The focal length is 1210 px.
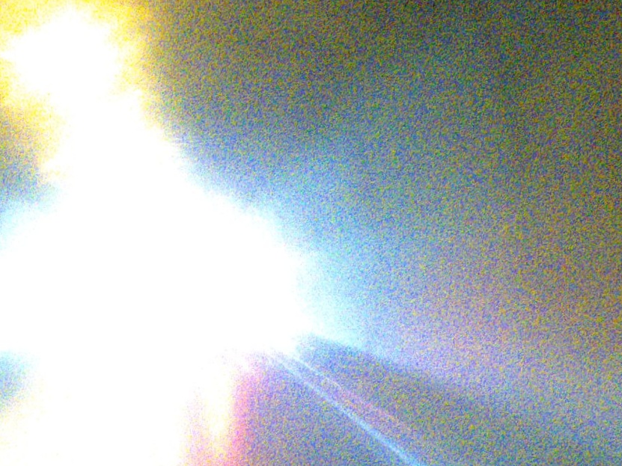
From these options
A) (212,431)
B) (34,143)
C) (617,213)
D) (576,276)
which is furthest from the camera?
(34,143)

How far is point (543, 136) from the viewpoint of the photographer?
12743mm

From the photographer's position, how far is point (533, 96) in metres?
12.9

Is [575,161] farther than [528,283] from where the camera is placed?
No

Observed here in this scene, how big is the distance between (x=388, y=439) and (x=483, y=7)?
4921 millimetres

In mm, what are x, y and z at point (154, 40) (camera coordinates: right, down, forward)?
(-2408, -2824, 18602)

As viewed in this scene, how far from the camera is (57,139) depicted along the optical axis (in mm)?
31779

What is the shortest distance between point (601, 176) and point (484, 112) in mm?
3885

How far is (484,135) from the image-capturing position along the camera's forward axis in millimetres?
15082

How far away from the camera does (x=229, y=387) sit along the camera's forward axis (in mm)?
25271

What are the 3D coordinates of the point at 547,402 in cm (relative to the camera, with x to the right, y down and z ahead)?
(241, 165, 1253)

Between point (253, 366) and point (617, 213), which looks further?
point (253, 366)

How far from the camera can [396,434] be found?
12307mm

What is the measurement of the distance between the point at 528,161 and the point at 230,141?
19.4m

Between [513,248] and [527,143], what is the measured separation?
4.23ft

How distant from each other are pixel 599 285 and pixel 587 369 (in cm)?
76

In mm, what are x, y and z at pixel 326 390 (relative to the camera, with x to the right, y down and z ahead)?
(224, 2187, 17520)

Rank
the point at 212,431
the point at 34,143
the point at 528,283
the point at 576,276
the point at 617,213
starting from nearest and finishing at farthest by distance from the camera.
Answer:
the point at 617,213
the point at 576,276
the point at 528,283
the point at 212,431
the point at 34,143

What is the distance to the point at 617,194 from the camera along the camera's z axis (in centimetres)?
1093

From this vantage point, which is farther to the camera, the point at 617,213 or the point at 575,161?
the point at 575,161

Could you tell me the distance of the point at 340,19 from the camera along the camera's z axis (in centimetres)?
1716

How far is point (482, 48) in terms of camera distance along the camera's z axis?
14392mm

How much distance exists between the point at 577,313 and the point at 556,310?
43 cm
